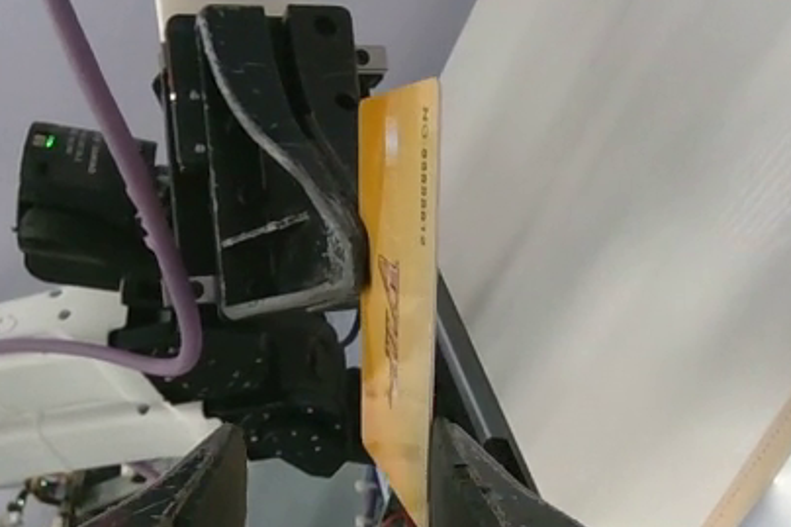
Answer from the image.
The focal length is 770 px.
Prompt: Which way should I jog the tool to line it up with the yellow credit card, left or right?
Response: Right.

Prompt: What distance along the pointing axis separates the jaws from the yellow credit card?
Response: 4.9 cm.

